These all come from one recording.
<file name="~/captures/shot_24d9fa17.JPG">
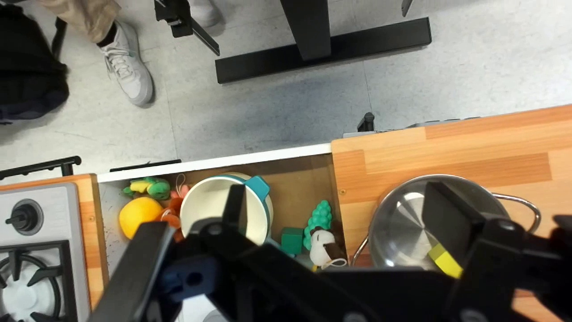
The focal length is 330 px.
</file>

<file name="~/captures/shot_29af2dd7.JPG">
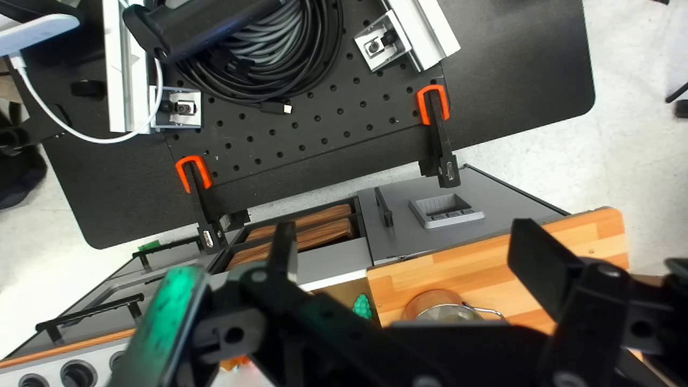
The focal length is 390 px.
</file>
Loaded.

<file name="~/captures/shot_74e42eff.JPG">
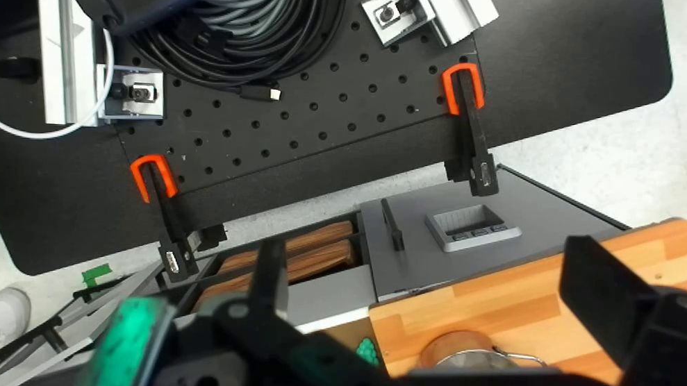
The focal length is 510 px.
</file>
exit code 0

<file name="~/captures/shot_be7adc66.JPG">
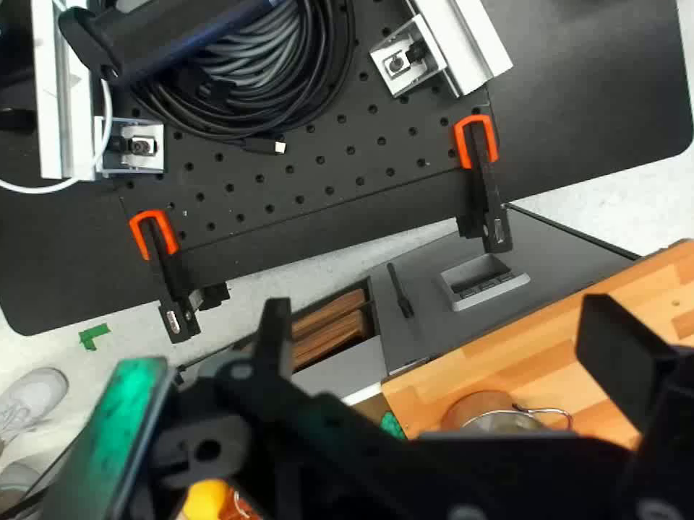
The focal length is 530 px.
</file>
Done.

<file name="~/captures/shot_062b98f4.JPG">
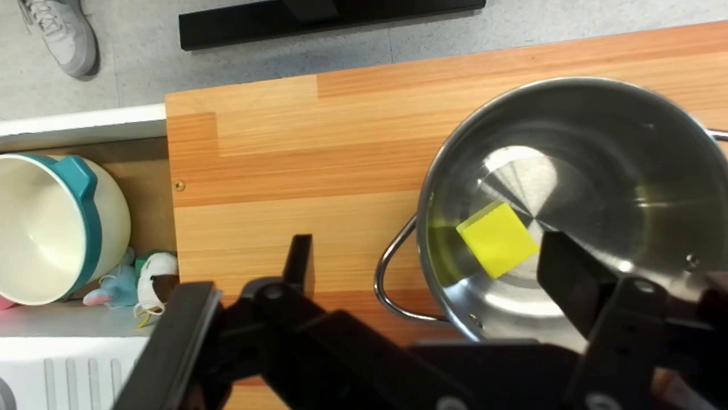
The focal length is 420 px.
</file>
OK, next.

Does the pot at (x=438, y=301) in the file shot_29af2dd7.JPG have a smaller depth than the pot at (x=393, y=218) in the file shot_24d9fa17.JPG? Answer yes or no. No.
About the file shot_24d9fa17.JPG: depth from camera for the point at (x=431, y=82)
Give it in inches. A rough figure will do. 37
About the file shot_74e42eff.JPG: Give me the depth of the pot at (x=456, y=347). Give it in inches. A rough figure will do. 24
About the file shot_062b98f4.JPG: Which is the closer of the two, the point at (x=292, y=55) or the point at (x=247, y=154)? point at (x=247, y=154)
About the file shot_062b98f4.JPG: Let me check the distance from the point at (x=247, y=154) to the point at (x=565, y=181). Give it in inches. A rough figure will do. 8
